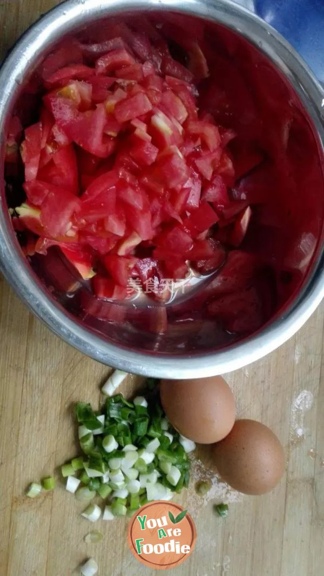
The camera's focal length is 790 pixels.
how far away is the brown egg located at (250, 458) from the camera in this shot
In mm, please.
464
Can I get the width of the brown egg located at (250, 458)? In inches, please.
1.8
